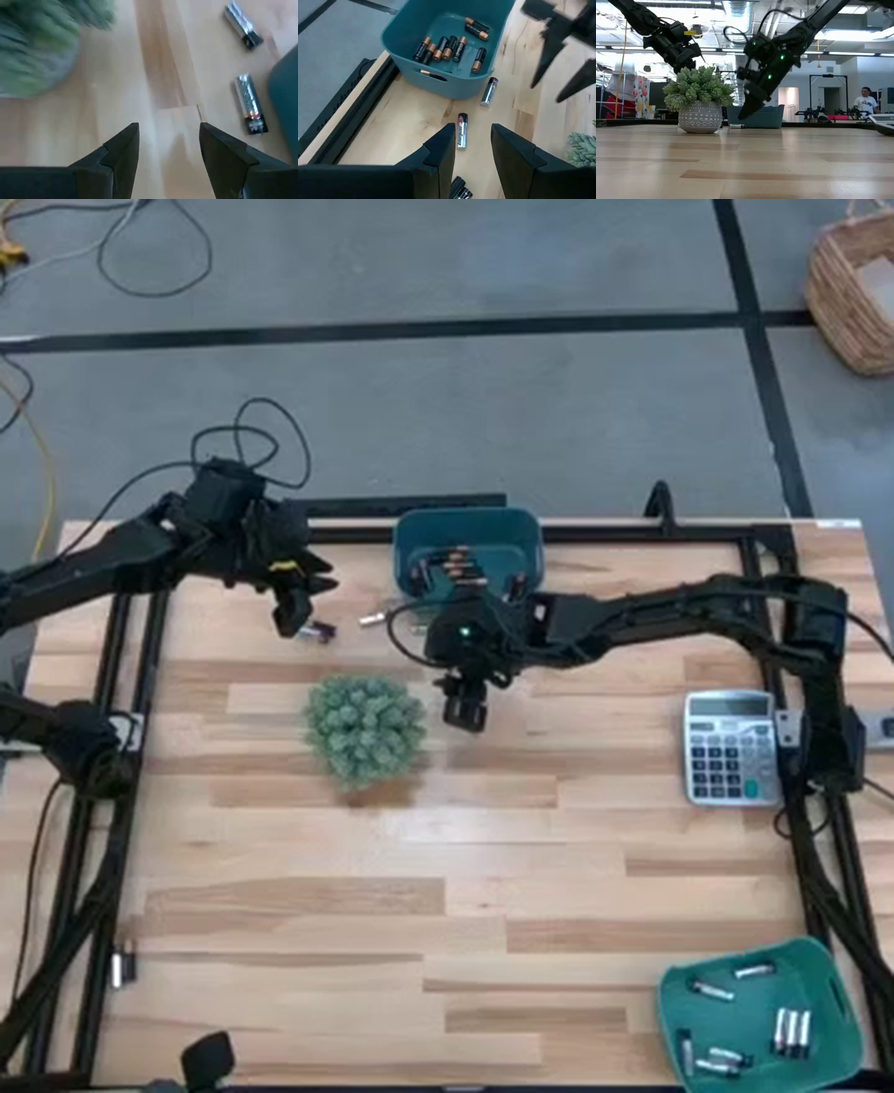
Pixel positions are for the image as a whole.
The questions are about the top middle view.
Question: Say how far the tool tip is from the loose batteries at column 462, row 131.
Answer: 5.2 inches.

